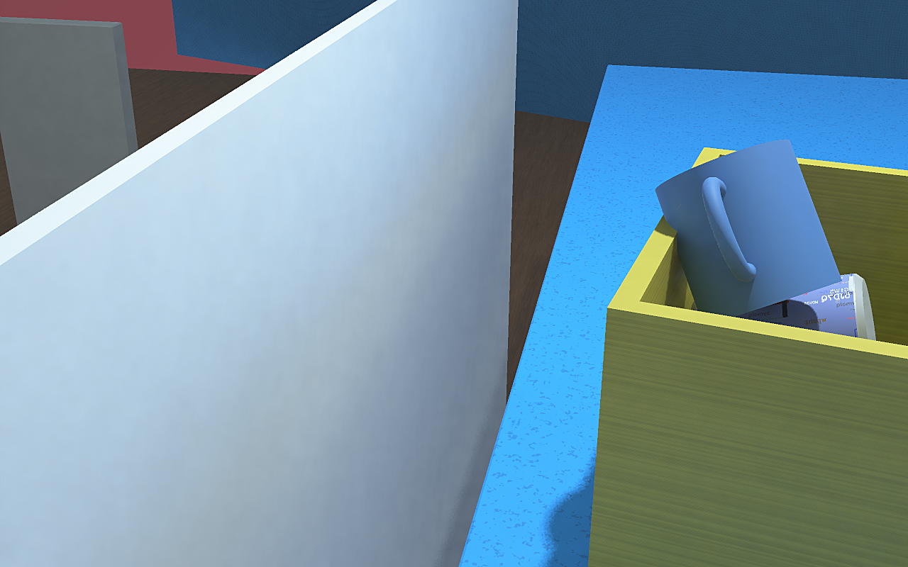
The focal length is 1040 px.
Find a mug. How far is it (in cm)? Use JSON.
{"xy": [759, 227], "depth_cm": 59.6}
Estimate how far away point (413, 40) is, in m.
1.199
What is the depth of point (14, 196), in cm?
318.1
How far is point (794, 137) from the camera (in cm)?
157.4
